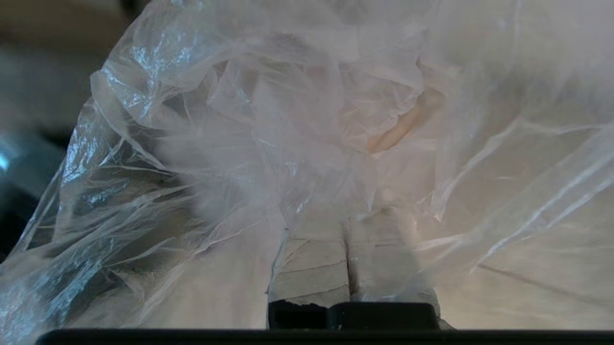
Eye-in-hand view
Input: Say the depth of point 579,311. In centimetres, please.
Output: 61.6
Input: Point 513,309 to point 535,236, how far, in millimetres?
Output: 163
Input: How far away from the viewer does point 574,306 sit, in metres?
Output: 0.616
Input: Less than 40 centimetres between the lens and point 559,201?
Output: No.
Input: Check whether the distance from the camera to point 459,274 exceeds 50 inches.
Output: No.
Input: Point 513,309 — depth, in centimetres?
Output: 63.3
